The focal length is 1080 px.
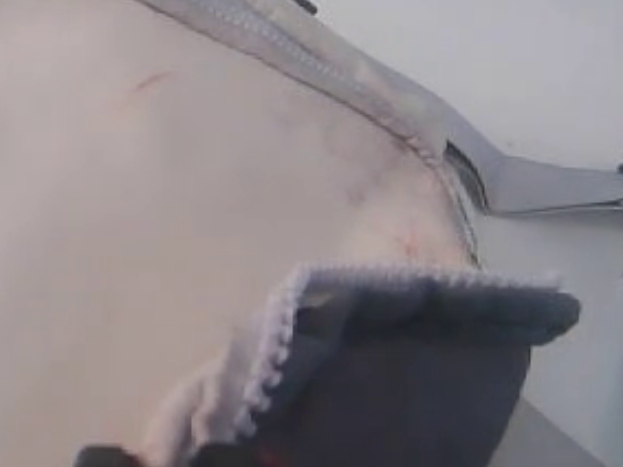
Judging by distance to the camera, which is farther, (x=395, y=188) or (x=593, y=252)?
(x=593, y=252)

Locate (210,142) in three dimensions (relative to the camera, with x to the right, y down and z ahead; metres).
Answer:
(-0.029, -0.027, 0.315)

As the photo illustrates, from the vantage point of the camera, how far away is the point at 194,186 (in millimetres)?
306

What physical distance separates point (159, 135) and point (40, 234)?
0.170 feet

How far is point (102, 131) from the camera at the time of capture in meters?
0.292

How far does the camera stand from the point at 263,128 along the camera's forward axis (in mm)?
330

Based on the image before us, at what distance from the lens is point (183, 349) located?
0.935ft

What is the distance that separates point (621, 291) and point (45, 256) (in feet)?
1.052

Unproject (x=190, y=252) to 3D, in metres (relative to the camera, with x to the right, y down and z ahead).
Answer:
(-0.033, 0.005, 0.297)

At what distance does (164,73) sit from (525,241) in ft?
0.800

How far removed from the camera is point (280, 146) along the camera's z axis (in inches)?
13.07

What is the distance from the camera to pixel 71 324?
265 millimetres

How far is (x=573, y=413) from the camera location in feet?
1.528

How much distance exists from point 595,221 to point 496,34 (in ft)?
0.399

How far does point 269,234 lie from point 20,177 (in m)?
0.079

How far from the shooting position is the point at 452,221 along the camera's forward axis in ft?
1.164

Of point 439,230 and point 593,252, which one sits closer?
point 439,230

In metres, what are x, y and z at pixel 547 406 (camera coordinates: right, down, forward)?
(0.094, 0.070, 0.462)

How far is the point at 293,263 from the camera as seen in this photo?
0.320 meters

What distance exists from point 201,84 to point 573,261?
0.819 ft
